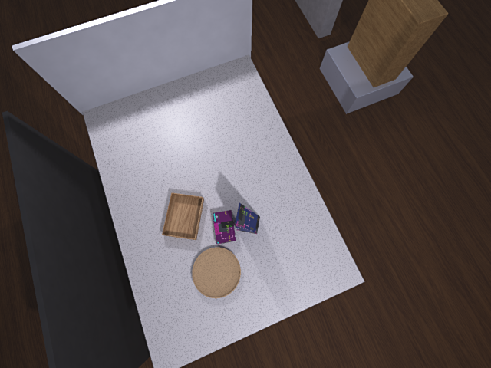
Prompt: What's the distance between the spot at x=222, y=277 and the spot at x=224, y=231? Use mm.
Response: 171 millimetres

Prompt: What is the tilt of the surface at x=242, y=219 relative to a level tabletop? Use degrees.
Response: 67 deg

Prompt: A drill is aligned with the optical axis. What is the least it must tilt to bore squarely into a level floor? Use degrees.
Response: 17 deg

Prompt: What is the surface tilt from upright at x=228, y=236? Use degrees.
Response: 90 deg

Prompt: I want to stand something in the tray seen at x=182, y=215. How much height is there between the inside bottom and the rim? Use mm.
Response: 29 millimetres

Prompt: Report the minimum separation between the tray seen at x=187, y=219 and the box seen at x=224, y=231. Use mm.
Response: 47 millimetres

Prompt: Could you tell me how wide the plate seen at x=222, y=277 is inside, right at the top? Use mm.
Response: 179 millimetres

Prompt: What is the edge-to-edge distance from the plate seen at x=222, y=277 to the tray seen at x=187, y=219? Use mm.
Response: 55 millimetres

